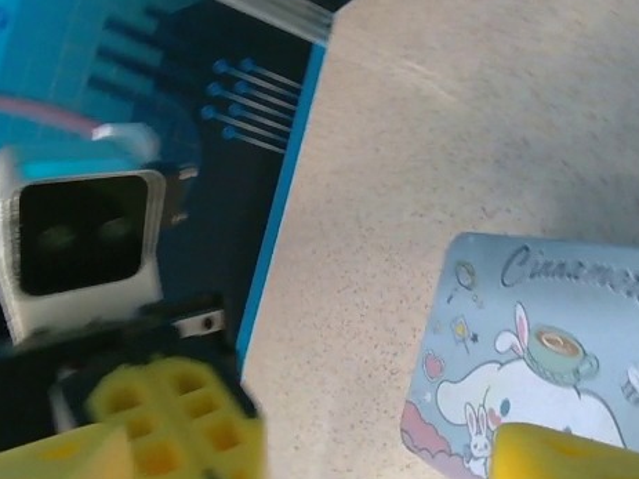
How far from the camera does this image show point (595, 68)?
1.183ft

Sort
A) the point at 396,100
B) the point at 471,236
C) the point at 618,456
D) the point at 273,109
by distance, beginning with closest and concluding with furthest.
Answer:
the point at 618,456
the point at 471,236
the point at 396,100
the point at 273,109

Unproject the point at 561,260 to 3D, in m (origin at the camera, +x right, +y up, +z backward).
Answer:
(0.111, -0.010, -0.251)

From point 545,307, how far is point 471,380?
0.057 meters

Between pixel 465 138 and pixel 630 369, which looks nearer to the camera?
pixel 630 369

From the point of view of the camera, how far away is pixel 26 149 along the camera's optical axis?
0.490 feet

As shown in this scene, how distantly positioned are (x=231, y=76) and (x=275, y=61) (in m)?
0.079

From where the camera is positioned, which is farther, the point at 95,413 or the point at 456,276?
the point at 456,276

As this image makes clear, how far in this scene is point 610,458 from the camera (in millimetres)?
75

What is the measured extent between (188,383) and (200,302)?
0.051m

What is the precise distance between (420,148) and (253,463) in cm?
41.5

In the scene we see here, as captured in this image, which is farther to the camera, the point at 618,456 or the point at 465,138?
the point at 465,138

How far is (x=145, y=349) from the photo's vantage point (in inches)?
6.81

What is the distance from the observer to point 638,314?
21.3 cm

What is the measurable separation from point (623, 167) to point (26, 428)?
1.082 feet

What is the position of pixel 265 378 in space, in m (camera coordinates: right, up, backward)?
(-0.069, -0.178, -0.686)

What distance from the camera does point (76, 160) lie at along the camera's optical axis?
0.494 feet

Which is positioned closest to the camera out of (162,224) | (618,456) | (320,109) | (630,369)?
(618,456)

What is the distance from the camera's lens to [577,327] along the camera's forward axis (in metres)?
0.234

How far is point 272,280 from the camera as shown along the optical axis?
749mm

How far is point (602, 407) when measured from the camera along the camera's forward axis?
0.706ft

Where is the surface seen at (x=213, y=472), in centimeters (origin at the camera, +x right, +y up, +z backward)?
(-2.8, -6.1, -14.0)

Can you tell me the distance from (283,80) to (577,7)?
0.539 m
